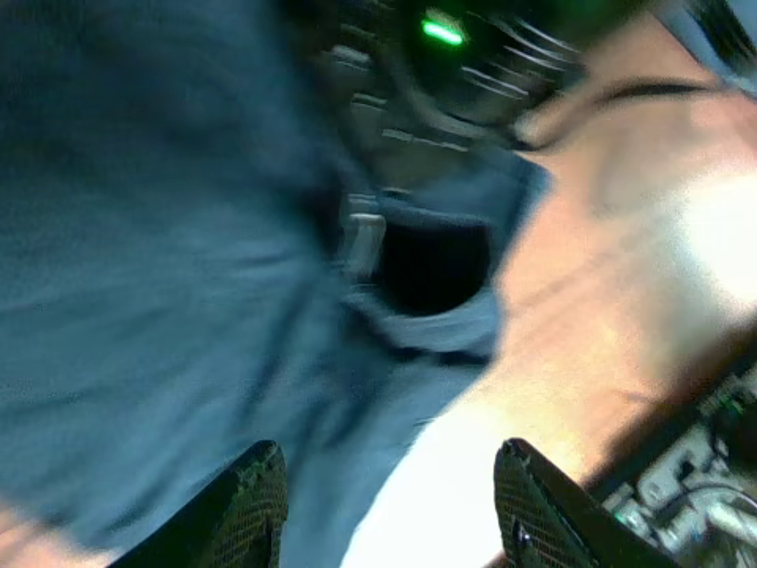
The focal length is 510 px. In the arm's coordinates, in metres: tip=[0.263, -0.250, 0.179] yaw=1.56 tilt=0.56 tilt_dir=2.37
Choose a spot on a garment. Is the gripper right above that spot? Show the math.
Garment: pixel (133, 328)
Going straight down, the gripper lands at: (249, 331)
Offset right in the image ≈ -0.053 m
Offset up in the image ≈ 0.003 m
Image right, in the arm's axes = (cos(yaw), sin(yaw)) = (cos(1.56), sin(1.56)) = (0.011, 1.000)
Image up, in the arm's axes = (-sin(yaw), cos(yaw)) = (-1.000, 0.011)
Move = offset right × image right + offset up × image up = -0.053 × (0.011, 1.000) + 0.003 × (-1.000, 0.011) = (-0.004, -0.053) m
Goal = tip + move = (0.263, -0.250) + (-0.004, -0.053) = (0.259, -0.303) m
Length of the move = √((-0.004)² + (-0.053)²) = 0.053 m
Lined up (within 0.02 m)? 0.053 ≥ 0.02, so no
